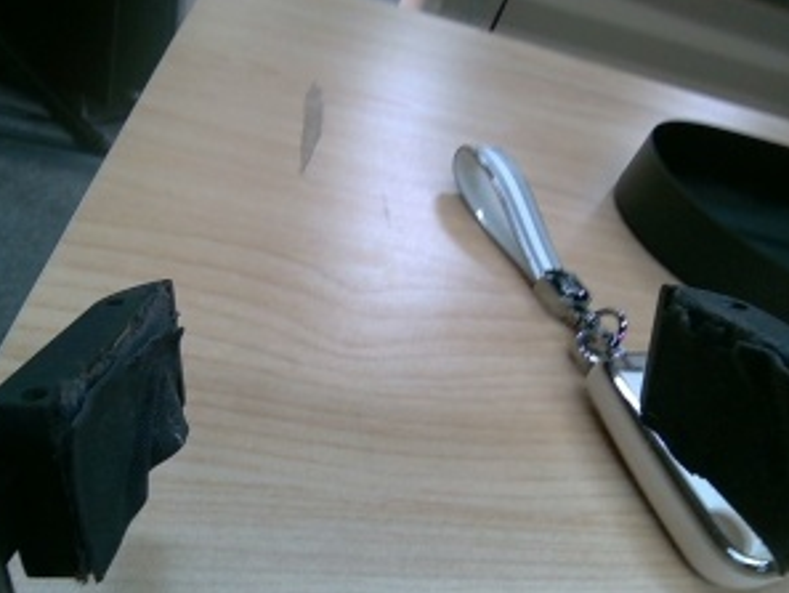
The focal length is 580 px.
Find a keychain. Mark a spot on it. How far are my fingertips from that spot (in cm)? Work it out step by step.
Where the fingertips would meet: at (407, 316), depth ≈ 11.2 cm
Keychain: at (726, 551), depth ≈ 13.9 cm
Forward = object depth − fingertip depth = 13.9 − 11.2 = 2.7 cm
Right of the fingertips ≈ 8.0 cm
Down from the fingertips ≈ 5.8 cm
Distance = √(forward² + right² + down²) = √(2.7² + 8.0² + 5.8²) = 10.2 cm
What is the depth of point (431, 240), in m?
0.23
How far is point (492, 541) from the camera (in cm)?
13.7
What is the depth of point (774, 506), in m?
0.08
